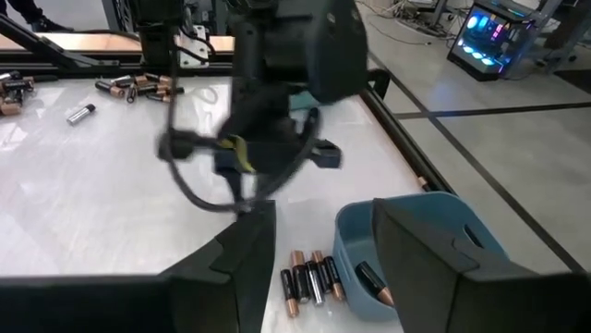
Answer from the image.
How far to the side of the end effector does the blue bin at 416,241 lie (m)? 0.019 meters to the right.
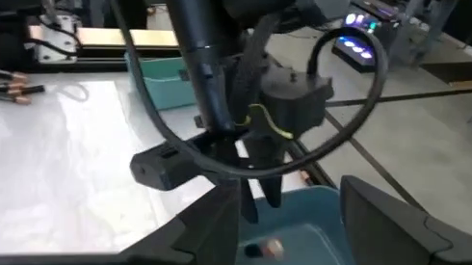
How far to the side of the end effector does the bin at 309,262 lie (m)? 0.046 meters to the right.
